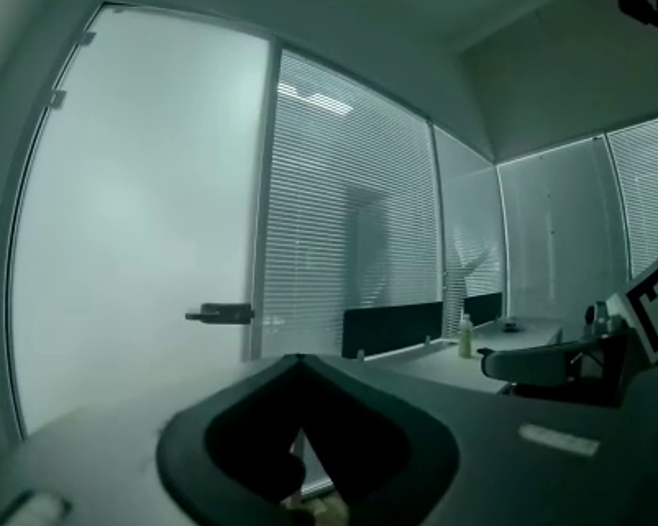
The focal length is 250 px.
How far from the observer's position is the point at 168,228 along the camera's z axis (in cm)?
74.4

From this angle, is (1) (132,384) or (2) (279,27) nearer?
(1) (132,384)

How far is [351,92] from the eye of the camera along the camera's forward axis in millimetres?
1235

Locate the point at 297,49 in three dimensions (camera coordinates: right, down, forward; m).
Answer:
(-0.139, -1.134, 1.030)

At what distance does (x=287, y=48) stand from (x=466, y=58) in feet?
8.514

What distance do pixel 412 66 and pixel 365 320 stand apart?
1.917 m

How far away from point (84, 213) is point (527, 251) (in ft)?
9.946

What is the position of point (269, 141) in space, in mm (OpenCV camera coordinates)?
(-244, -514, 945)

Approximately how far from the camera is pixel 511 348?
1.185 metres

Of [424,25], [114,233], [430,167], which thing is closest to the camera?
[114,233]

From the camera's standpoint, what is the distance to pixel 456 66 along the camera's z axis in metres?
2.035

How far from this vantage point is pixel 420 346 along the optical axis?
52.85 inches

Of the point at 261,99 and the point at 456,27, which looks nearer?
the point at 261,99

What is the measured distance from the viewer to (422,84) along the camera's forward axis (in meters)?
1.611

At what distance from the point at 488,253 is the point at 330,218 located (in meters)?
1.615

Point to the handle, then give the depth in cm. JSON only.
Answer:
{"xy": [219, 310], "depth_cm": 76.8}

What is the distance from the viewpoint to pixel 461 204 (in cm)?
176.2

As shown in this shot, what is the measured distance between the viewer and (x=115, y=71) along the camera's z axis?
22.79 inches
